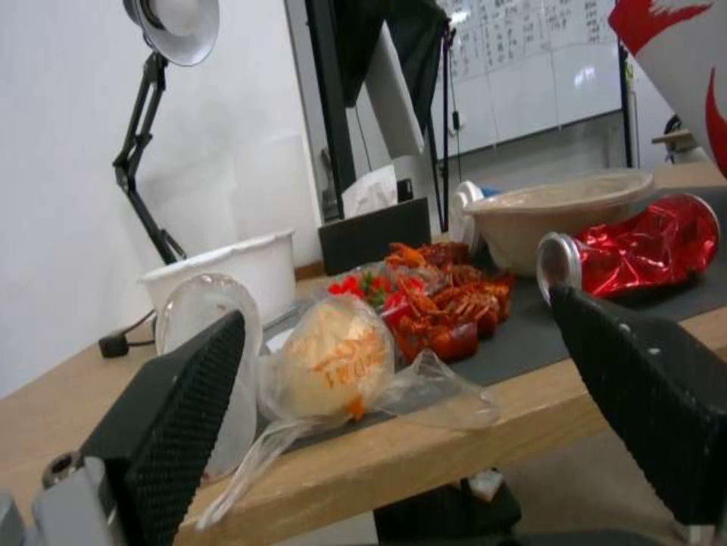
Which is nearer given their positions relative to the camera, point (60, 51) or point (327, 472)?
point (327, 472)

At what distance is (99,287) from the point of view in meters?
0.816

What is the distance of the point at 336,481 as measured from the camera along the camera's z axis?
0.674ft

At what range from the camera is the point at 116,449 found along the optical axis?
6.8 centimetres

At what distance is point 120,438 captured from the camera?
0.231ft

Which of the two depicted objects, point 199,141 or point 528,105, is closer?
point 199,141

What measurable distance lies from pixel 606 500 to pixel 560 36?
7.930 ft

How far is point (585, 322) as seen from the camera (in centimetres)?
10.0

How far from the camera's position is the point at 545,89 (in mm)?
2645

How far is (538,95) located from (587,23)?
510 mm

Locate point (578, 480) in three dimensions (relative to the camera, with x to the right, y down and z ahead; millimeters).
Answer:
(707, 499, 1227)

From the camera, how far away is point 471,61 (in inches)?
101.51

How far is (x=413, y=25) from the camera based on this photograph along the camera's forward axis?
1391mm

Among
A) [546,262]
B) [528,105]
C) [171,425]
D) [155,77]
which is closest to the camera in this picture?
[171,425]

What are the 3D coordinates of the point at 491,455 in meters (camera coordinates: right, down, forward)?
(0.072, 0.075, 0.211)

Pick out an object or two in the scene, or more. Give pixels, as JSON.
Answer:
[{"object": "bag", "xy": [681, 53]}]

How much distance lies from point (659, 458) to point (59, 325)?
105.3cm

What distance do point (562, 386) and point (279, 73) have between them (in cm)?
75.8
